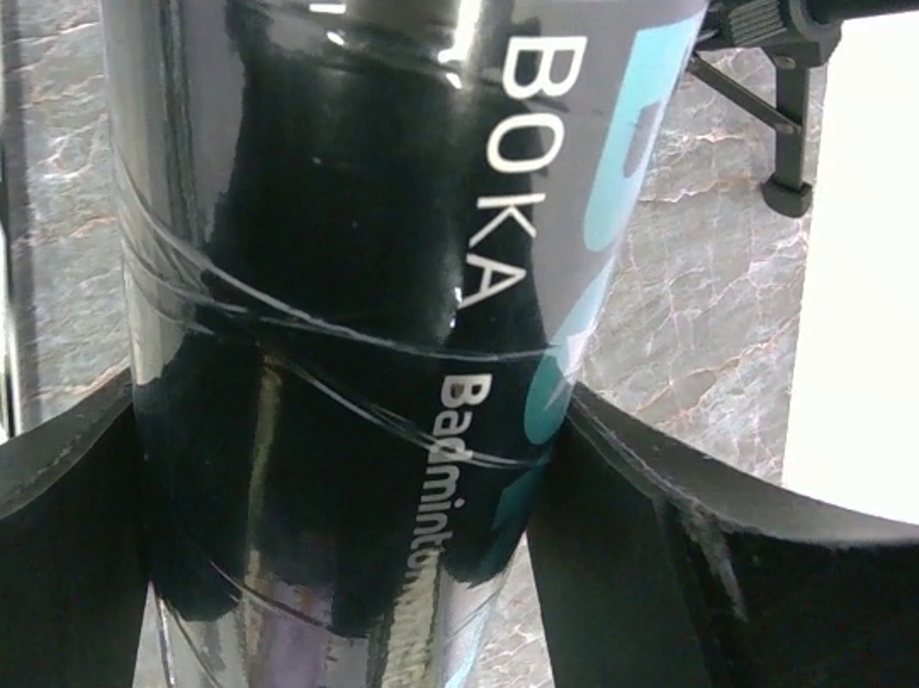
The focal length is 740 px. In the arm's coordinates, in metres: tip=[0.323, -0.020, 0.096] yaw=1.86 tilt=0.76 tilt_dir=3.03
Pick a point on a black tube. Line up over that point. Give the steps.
Black tube: at (398, 38)
Where the gripper would land: (343, 365)
Gap right in the picture ≈ -0.021 m (measured parallel to the ground, though from here the point appears right of the landing spot)
Gap up in the picture ≈ 0.054 m
Picture right, in the arm's axes = (cos(yaw), sin(yaw)) = (cos(1.86), sin(1.86)) = (-0.285, 0.958)
Picture up, in the arm's axes = (-sin(yaw), cos(yaw)) = (-0.958, -0.285)
Move = gap right × picture right + gap up × picture up = -0.021 × (-0.285, 0.958) + 0.054 × (-0.958, -0.285) = (-0.046, -0.036) m
New position = tip + move = (0.323, -0.020) + (-0.046, -0.036) = (0.277, -0.056) m
Distance to move = √((-0.046)² + (-0.036)²) = 0.058 m
Lined up before the move (within 0.02 m)? 0.058 ≥ 0.02, so no
